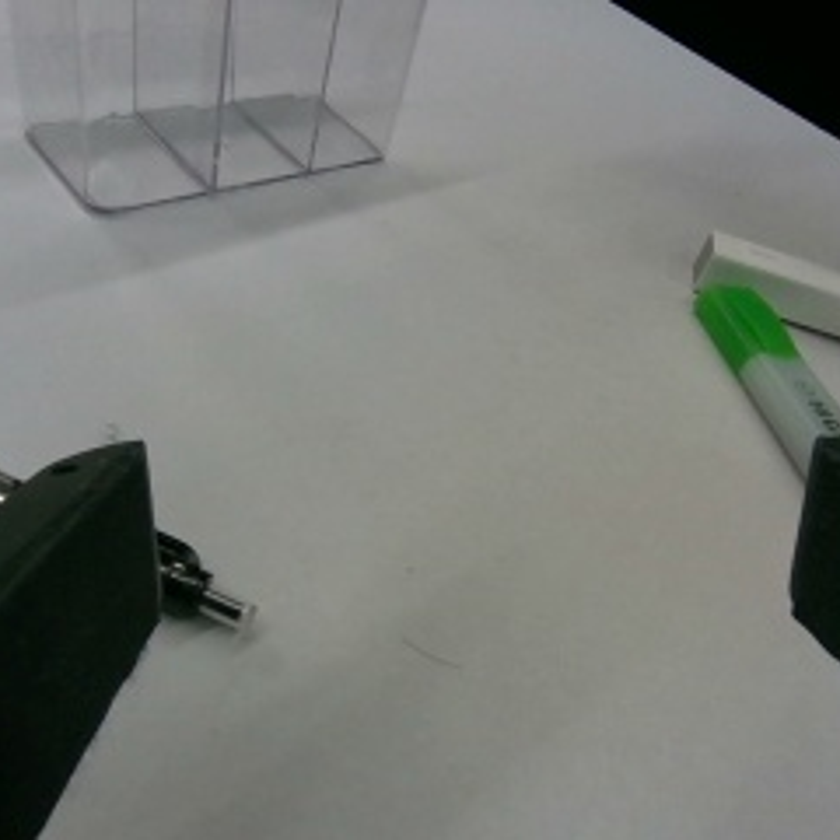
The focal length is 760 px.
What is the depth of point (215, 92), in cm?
23.9
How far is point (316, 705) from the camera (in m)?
0.156
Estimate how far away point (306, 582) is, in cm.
17.5
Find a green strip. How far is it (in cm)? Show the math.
Location: (733, 309)
Edge pixels: (715, 344), (771, 309)
Size in pixels = sqrt((771 - 715)^2 + (344 - 309)^2) = 66 px
Actual size ≈ 2.5 cm
Distance from the camera = focal length * actual size / size in pixels = 760 * 2.5 / 66 = 28.8 cm
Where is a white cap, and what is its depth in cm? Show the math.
Location: (820, 299)
Edge pixels: (803, 323), (822, 267)
Size in pixels = sqrt((822 - 803)^2 + (323 - 267)^2) = 59 px
Actual size ≈ 2.3 cm
Distance from the camera = focal length * actual size / size in pixels = 760 * 2.3 / 59 = 29.6 cm
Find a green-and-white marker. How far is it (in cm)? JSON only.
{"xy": [799, 411], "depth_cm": 24.9}
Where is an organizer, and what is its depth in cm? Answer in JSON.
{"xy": [190, 96], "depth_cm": 23.4}
